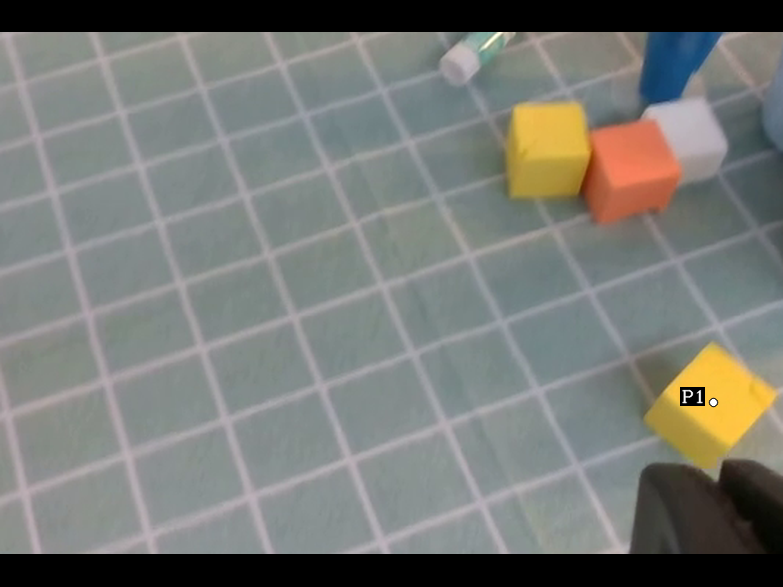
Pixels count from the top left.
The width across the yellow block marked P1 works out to 2 inches.
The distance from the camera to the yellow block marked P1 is 15 inches.
